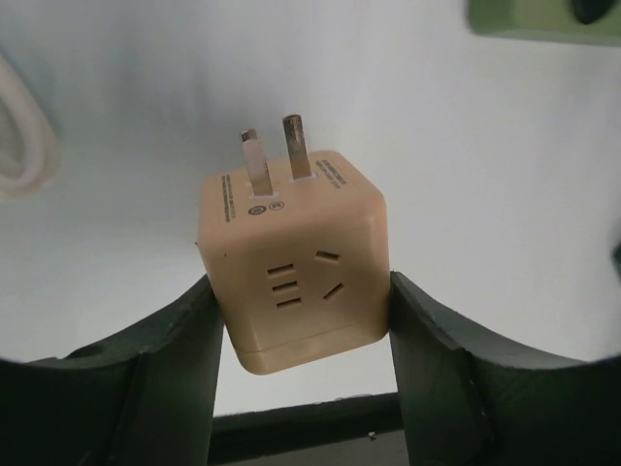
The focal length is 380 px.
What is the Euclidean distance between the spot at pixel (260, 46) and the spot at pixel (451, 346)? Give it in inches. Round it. About 6 inches, straight-line.
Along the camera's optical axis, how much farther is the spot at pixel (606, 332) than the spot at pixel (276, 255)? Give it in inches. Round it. The spot at pixel (606, 332) is farther by 10 inches.
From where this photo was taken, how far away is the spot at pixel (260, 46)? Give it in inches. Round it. Estimated at 6 inches.
